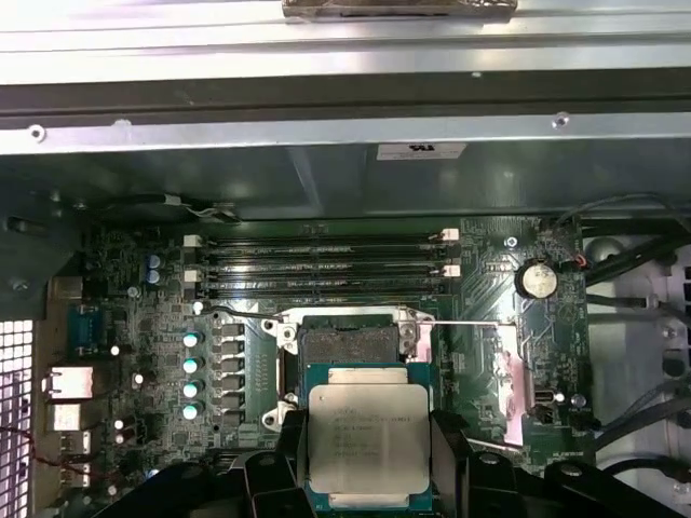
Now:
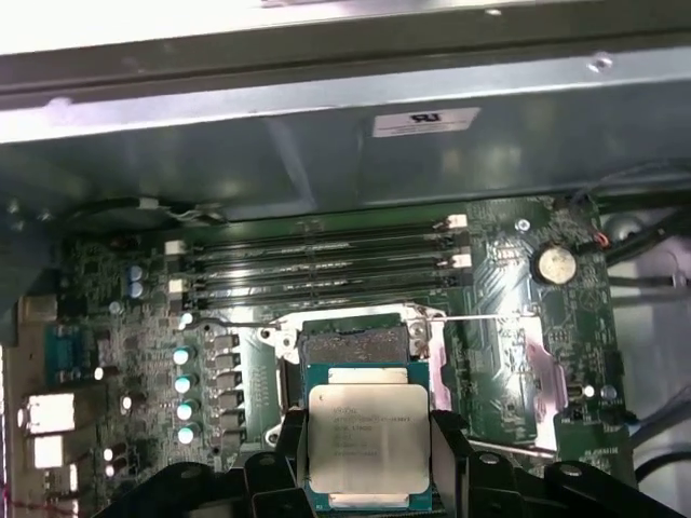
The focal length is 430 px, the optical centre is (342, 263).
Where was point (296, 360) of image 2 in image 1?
[295, 351]
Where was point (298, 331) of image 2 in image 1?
[298, 325]
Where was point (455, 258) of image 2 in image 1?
[446, 268]
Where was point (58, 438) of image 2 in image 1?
[76, 406]
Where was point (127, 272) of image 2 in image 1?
[147, 260]
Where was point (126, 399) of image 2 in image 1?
[138, 376]
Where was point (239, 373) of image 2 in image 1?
[242, 359]
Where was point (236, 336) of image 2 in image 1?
[242, 325]
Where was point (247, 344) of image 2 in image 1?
[251, 333]
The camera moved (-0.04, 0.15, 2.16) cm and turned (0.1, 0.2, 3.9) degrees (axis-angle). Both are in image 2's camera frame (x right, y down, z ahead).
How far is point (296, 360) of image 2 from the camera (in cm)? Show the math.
Same point in image 1: (295, 351)
Lens distortion: small
Corrected for the turn = (295, 351) rotated by (-0.1, -0.2, -3.9) degrees = (300, 355)
Parallax in y = 355 - 360 = -5 px, too small to triangulate
Depth ≈ 22.9 cm
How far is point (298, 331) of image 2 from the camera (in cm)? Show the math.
Same point in image 1: (298, 325)
Lens distortion: small
Corrected for the turn = (298, 325) rotated by (-0.1, -0.2, -3.9) degrees = (301, 329)
Parallax in x = 301 - 298 = 3 px, too small to triangulate
Depth ≈ 23.0 cm
